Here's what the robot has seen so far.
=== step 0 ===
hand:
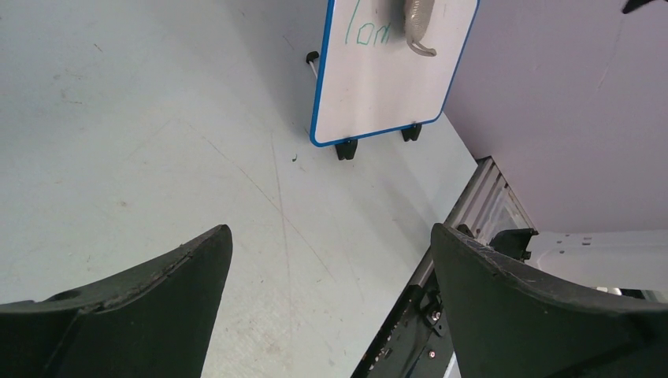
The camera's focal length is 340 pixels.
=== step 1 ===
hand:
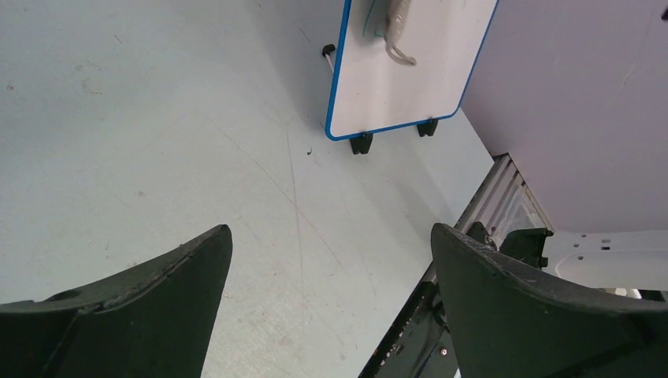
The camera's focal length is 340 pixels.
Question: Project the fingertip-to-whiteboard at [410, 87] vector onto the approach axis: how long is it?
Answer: 13.5 inches

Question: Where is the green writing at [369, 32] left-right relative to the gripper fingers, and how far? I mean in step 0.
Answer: right: 1.7 inches

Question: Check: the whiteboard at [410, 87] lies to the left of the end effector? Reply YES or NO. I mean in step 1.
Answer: NO

